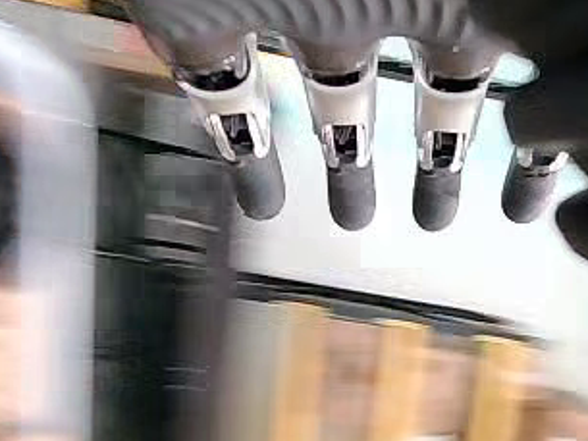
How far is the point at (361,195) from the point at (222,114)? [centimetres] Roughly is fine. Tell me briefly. 6cm
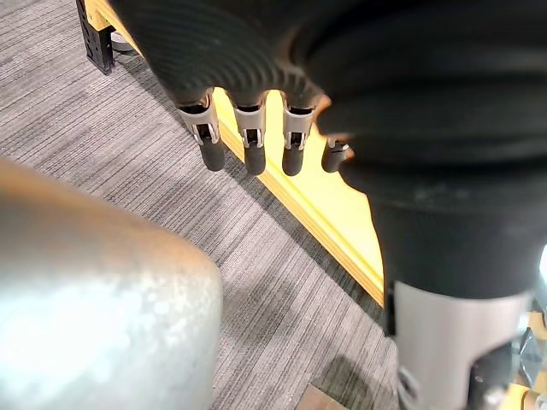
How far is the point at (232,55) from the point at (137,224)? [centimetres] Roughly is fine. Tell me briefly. 5cm
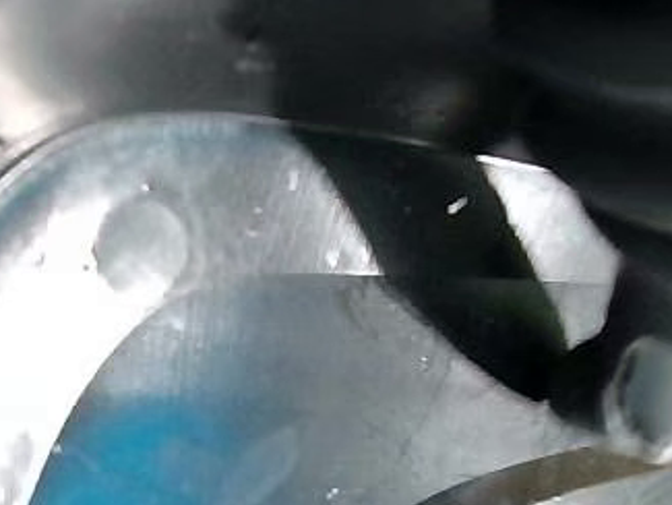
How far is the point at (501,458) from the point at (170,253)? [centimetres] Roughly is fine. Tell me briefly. 5cm
